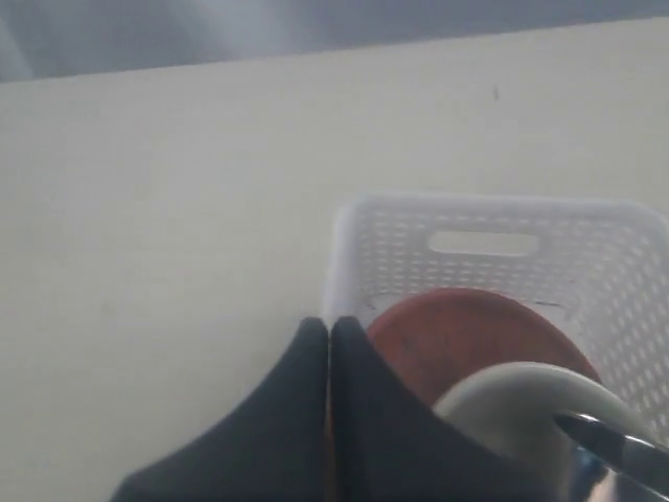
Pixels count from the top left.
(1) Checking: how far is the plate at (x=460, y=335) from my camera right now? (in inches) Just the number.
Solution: 9.6
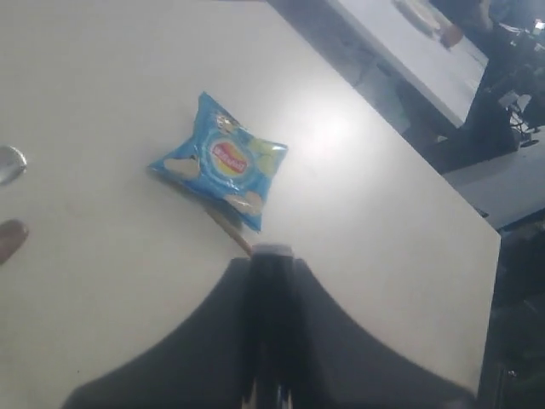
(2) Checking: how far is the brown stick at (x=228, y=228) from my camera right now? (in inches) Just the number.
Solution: 17.1
